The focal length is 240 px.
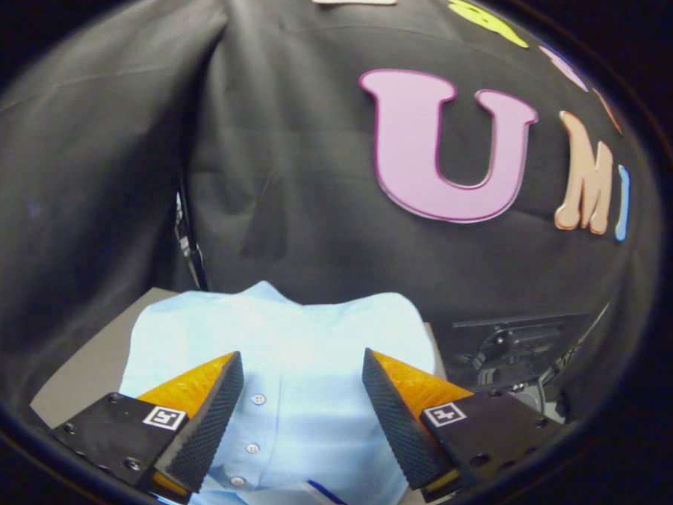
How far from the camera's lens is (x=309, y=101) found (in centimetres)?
36.8

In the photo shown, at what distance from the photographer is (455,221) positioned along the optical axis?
43.7 cm

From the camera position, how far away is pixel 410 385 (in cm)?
10.5

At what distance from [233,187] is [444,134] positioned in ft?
1.414

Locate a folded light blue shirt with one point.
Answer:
[288, 354]

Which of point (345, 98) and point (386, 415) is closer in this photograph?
point (386, 415)

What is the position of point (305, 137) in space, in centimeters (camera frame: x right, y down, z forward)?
(-5.0, -24.5, 40.3)

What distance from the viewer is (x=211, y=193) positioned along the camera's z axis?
46.9 cm

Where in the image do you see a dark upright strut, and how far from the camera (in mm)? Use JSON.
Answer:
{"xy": [190, 241], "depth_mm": 501}

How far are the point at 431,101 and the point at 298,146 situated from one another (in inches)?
10.57

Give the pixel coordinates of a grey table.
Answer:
(86, 369)

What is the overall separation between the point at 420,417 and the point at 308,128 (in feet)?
1.552

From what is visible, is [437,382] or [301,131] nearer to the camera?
[437,382]

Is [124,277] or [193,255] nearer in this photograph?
[124,277]

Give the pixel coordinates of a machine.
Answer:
(519, 347)

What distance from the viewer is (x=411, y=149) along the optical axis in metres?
0.386

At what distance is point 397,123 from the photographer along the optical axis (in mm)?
366

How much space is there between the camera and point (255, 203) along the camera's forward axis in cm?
47.4

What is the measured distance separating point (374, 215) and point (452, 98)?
1.025ft

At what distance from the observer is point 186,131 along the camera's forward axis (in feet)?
1.251

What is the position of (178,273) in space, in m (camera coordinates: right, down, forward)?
(-0.372, 0.056, 0.490)
